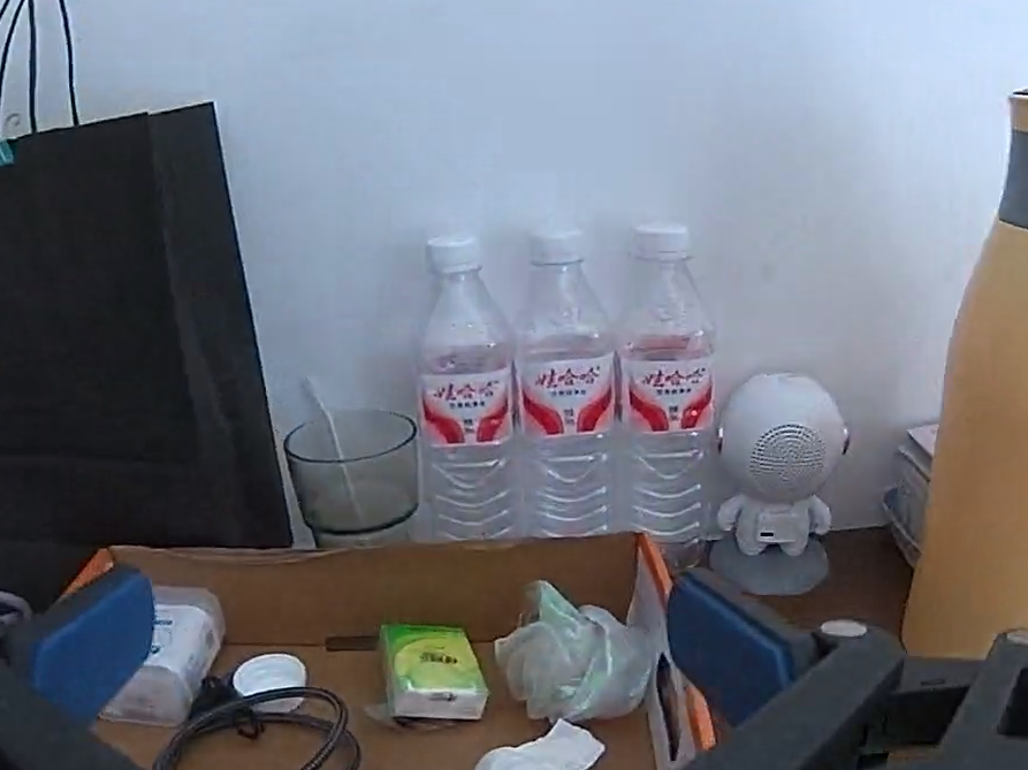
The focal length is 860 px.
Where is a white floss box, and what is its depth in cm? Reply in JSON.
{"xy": [180, 640], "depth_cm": 45.7}
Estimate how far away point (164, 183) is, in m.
0.448
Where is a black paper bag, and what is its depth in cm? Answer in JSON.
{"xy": [69, 338], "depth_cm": 48.2}
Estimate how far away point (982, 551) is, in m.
0.358
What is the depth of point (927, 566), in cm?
40.9
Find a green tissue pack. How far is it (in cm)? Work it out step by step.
Position in the image: (431, 669)
Endpoints: (382, 673), (482, 673)
Span in the image = 482 - 382 = 100 px
Physical span ≈ 5.4 cm
Depth = focal length · physical span / span in the image = 860 · 5.4 / 100 = 46.4 cm
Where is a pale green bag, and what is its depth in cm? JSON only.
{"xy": [570, 652], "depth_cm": 40.1}
